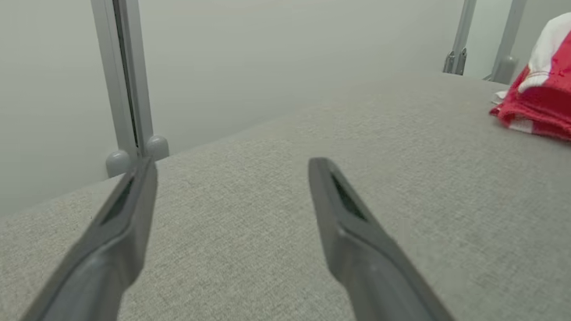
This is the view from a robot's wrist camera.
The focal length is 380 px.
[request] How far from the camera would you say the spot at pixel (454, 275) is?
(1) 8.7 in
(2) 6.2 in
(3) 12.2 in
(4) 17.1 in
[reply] (1)
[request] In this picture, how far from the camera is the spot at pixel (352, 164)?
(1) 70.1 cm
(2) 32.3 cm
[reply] (2)
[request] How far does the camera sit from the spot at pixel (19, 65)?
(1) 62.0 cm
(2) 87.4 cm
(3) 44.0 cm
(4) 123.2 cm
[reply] (3)
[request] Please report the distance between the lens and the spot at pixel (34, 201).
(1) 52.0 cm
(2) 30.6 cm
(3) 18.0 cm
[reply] (1)
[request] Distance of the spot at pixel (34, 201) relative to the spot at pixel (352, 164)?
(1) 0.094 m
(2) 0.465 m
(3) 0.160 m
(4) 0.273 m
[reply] (2)
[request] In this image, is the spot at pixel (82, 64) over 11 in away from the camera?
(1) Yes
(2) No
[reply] (1)
